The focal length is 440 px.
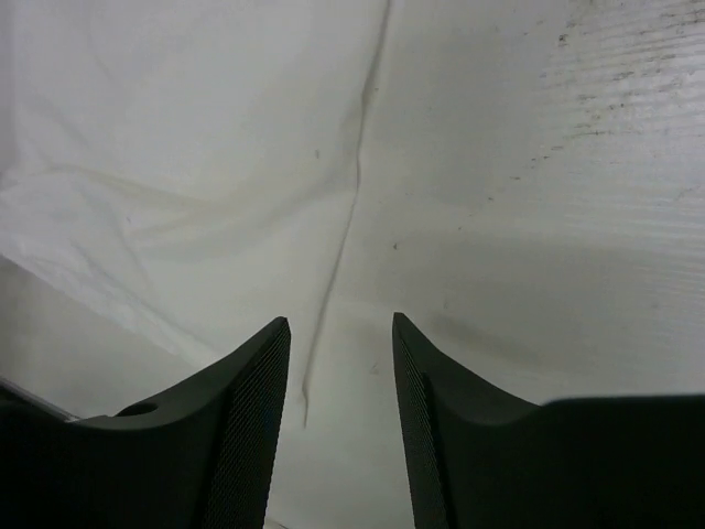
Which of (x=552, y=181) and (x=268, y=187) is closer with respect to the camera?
(x=552, y=181)

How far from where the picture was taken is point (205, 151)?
244mm

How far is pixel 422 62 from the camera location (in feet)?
0.570

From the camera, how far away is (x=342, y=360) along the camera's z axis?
218 millimetres

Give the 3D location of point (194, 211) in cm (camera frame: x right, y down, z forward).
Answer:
(-9.5, -3.4, 25.7)

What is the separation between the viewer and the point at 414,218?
18.6cm

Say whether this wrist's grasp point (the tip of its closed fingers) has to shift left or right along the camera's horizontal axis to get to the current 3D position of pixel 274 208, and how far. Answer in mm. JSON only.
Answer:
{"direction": "left", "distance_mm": 36}

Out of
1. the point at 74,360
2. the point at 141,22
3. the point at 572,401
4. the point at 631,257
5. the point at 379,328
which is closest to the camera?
the point at 572,401

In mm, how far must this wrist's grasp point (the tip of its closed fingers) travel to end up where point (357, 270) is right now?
59

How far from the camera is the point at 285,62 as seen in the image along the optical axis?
0.207 meters

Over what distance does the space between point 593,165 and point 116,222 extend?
0.956ft

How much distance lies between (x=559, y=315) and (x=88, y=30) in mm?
331

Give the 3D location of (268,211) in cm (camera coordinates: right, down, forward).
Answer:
(-4.5, -3.0, 22.7)

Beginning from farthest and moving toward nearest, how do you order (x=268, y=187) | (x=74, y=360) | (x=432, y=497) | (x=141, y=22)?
(x=74, y=360), (x=141, y=22), (x=268, y=187), (x=432, y=497)

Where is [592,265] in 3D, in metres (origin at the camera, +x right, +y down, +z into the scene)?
(0.085, -0.001, 0.154)

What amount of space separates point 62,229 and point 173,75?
0.177 meters

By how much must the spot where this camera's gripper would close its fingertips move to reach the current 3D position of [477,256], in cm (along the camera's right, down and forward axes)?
(5.5, -2.4, 2.6)

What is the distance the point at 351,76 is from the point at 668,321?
0.155m

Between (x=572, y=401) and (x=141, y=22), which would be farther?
(x=141, y=22)

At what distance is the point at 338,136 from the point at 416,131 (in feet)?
0.126

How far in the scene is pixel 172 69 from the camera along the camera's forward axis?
0.814 ft

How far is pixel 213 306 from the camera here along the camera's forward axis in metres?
0.262

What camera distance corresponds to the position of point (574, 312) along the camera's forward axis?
0.523 ft

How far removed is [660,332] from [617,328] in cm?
1.3

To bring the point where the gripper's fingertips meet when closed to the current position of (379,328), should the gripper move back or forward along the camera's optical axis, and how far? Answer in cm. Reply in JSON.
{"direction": "forward", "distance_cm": 5.5}

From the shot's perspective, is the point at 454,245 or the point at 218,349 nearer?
the point at 454,245

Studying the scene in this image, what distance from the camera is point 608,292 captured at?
0.501 ft
